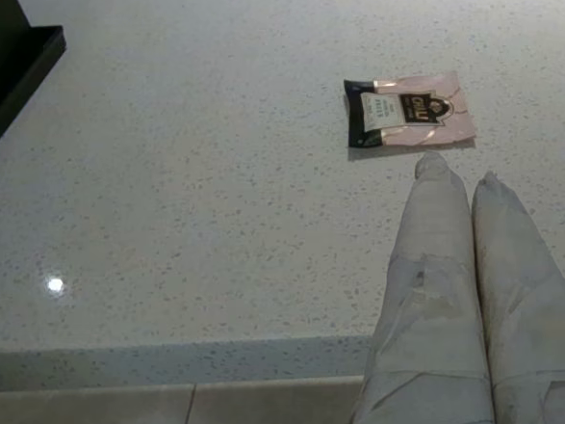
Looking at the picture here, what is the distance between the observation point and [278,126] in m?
0.475

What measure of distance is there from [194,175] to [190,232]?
5.7cm

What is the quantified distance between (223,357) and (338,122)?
205mm

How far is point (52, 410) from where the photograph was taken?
140.6 centimetres

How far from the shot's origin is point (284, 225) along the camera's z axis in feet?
1.290

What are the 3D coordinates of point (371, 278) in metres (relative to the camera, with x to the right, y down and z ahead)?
(0.050, 0.037, 0.346)

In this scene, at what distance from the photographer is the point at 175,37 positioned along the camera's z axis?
0.612 meters

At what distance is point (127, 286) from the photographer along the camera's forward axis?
1.248ft

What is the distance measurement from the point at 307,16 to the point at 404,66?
0.454ft

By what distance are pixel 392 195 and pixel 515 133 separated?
0.106 meters

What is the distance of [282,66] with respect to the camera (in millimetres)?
540

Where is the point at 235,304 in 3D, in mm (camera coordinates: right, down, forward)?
(-24, 51, 352)

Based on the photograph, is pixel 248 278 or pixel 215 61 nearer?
pixel 248 278

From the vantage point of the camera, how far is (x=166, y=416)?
4.372ft

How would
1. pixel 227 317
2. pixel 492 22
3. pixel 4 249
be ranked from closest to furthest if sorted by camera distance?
pixel 227 317 < pixel 4 249 < pixel 492 22

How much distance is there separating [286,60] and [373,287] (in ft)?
0.898

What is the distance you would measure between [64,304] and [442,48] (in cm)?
35.0

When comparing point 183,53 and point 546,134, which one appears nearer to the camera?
point 546,134

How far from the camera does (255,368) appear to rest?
339 millimetres

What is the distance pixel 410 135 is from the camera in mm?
433

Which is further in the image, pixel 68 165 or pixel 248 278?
pixel 68 165

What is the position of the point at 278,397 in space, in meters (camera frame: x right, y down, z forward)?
(-0.005, 0.387, 1.306)

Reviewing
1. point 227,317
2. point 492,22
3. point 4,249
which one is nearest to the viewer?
point 227,317
